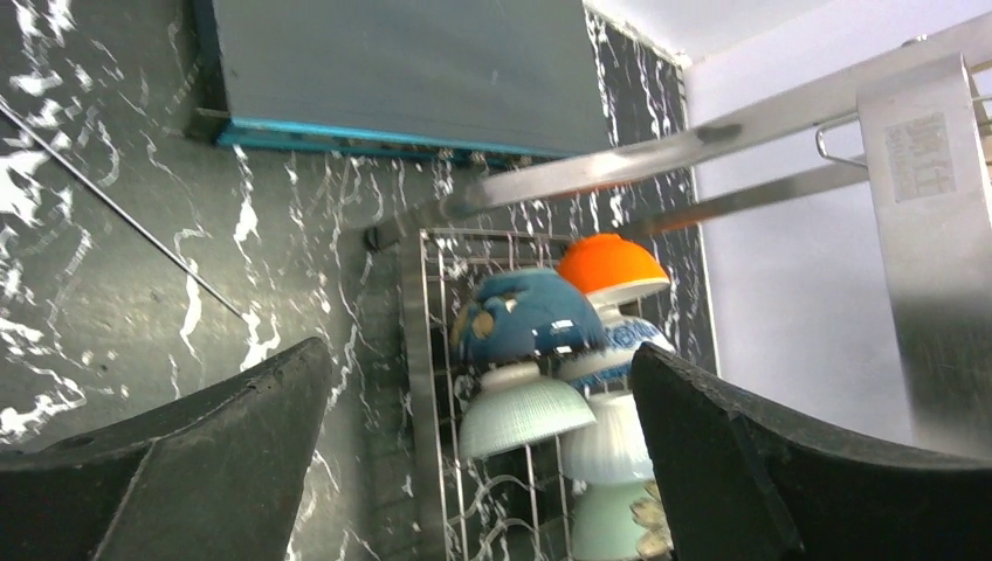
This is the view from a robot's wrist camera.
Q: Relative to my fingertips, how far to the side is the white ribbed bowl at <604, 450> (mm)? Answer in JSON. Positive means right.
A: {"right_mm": 104}
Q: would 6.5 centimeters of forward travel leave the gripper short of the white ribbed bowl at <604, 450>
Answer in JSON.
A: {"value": true}
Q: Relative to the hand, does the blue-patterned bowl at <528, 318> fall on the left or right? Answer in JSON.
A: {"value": "right"}
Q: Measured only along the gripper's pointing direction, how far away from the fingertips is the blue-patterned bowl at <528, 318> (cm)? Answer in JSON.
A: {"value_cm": 12.7}
